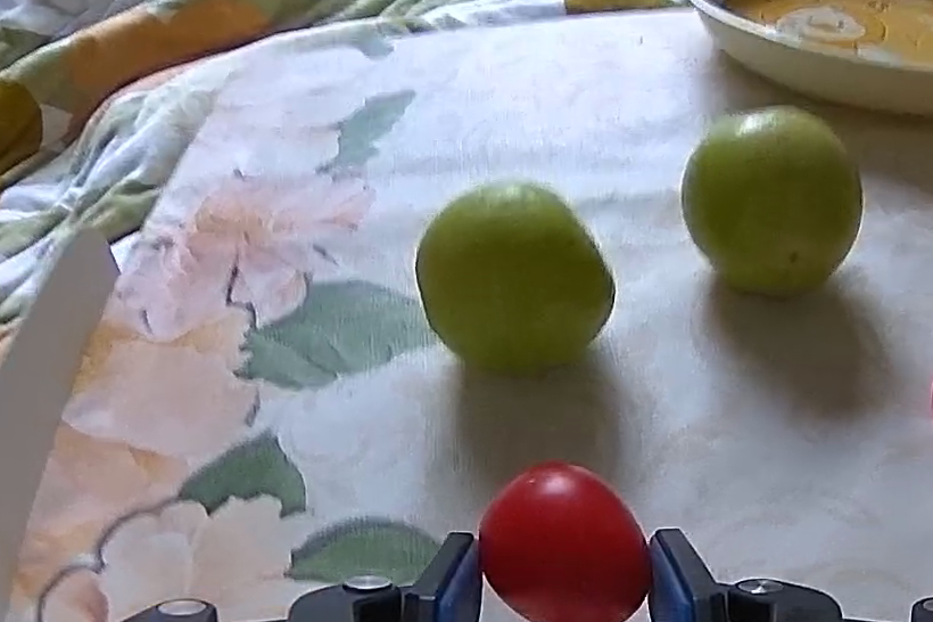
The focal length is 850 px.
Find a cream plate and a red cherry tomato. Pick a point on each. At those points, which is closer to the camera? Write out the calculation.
Cream plate: at (878, 81), depth ≈ 29.0 cm
Red cherry tomato: at (562, 549), depth ≈ 13.8 cm
Compare the depths: 13.8 < 29.0
Answer: red cherry tomato
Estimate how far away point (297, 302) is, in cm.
25.8
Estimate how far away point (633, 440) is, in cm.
21.0
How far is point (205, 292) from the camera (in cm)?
26.6
